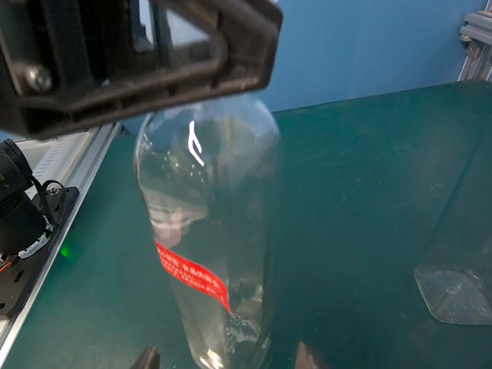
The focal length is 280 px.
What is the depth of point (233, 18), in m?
0.071
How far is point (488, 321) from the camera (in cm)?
23.6
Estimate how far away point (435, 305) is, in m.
0.251
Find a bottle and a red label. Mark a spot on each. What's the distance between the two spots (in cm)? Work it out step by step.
Bottle: at (198, 149), depth ≈ 10.1 cm
Red label: at (198, 277), depth ≈ 13.3 cm
Gap in the image plane ≈ 5.1 cm
Depth gap = 13.3 - 10.1 = 3.2 cm
Distance = √(gap in the image plane² + depth gap²) = √(5.1² + 3.2²) = 6.0 cm
